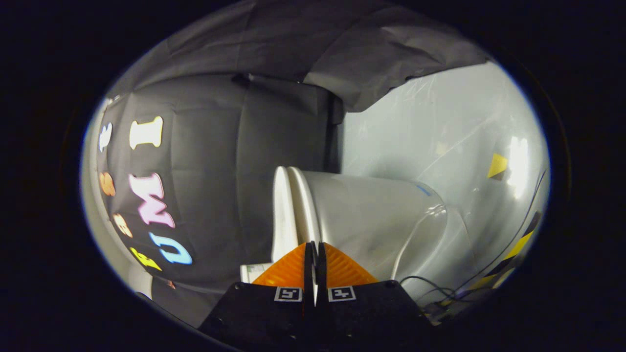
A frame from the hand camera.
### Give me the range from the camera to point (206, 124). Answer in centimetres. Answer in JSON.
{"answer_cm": 50.4}

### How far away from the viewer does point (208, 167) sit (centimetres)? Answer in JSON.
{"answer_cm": 56.2}

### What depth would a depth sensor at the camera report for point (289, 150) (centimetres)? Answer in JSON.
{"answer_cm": 67.2}

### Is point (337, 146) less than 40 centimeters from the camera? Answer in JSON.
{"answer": false}

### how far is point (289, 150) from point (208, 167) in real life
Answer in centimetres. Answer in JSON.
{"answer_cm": 36.8}

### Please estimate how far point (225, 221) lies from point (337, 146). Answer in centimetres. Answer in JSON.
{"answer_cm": 70.5}

